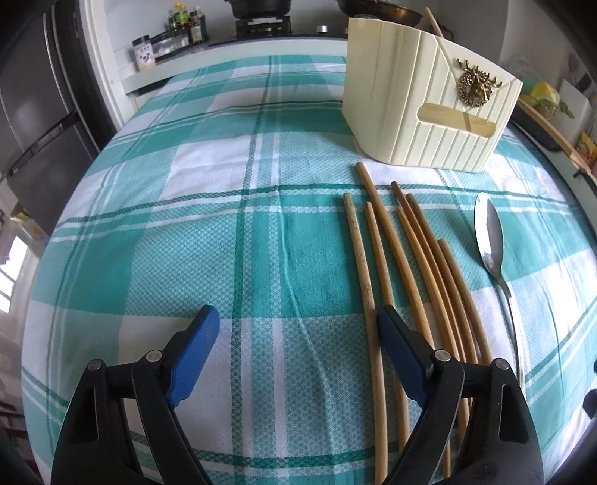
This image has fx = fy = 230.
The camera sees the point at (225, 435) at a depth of 8.1 cm.
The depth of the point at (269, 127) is 22.0 cm.
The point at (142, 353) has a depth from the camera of 10.2 cm.
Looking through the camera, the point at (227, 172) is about 18.0 cm away.
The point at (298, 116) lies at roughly 23.4 cm from the camera.
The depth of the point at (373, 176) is 17.6 cm.
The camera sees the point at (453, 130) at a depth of 14.7 cm.
